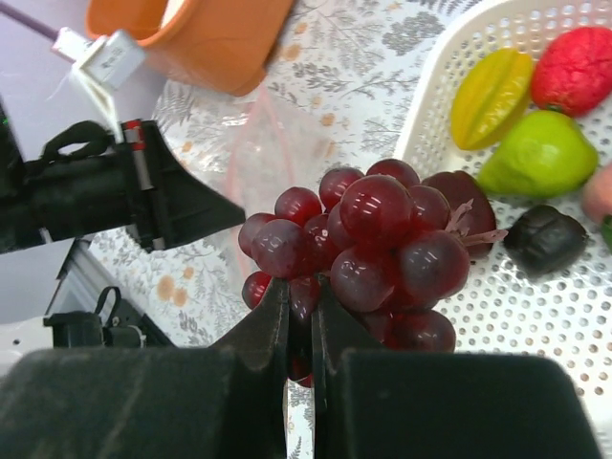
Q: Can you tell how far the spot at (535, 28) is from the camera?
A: approx. 12.6 inches
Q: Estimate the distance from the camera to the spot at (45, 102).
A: approx. 24.6 inches
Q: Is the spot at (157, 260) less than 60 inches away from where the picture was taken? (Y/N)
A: Y
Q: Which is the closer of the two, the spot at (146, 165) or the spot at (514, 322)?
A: the spot at (146, 165)
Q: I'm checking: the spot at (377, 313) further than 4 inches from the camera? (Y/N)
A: Y
